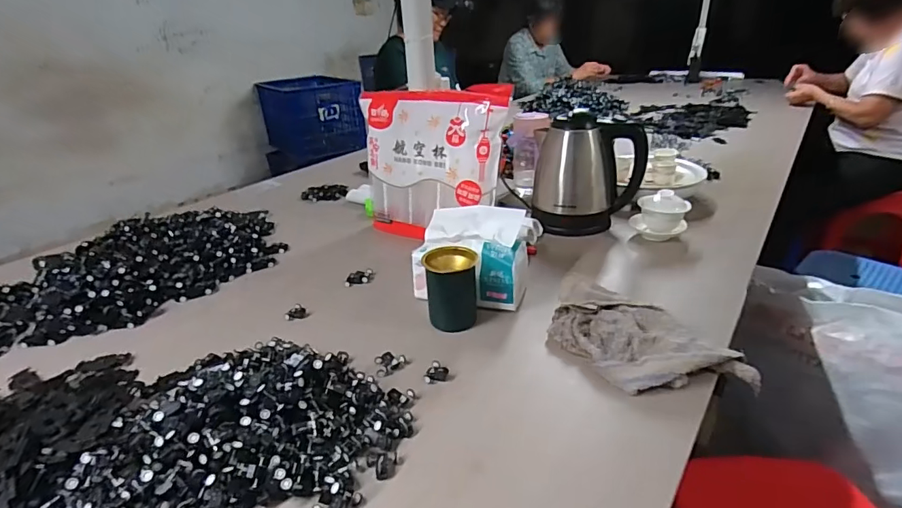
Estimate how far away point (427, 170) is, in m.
0.886
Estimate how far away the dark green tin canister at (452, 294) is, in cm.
69.1
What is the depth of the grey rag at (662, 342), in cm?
59.9
